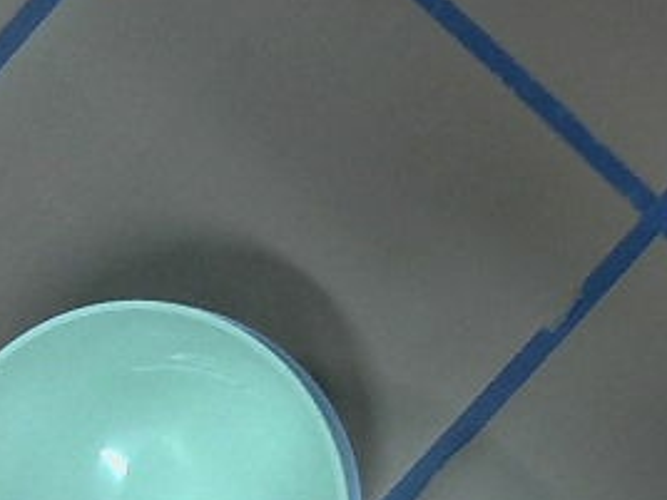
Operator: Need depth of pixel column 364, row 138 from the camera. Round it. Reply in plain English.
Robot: The depth is 48cm.
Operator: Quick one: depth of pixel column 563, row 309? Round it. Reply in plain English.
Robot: Estimated at 46cm.
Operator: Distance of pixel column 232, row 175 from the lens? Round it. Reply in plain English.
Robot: That's 48cm.
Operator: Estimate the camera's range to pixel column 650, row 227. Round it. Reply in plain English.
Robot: It's 46cm away.
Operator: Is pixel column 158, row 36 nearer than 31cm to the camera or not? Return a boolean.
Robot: False
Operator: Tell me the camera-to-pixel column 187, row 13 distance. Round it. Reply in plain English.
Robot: Pixel column 187, row 13 sits about 49cm away.
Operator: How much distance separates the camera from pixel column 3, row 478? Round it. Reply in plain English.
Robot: 44cm.
